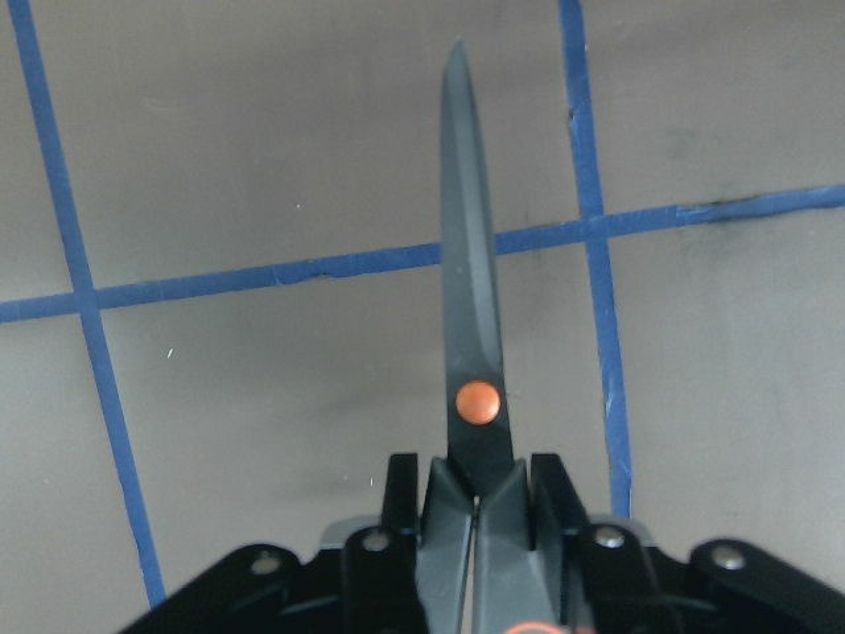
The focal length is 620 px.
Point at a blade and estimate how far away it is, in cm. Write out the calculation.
Pixel: (479, 448)
Opposite edges: (446, 66), (484, 494)
Span in the image = sqrt((484 - 446)**2 + (494 - 66)**2) = 430 px
True span ~ 11.2 cm
Distance = focal length * true span / span in the image = 620 * 11.2 / 430 = 16.1 cm
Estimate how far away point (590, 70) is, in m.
0.269
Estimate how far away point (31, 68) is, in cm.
28.0
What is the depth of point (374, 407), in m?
0.304
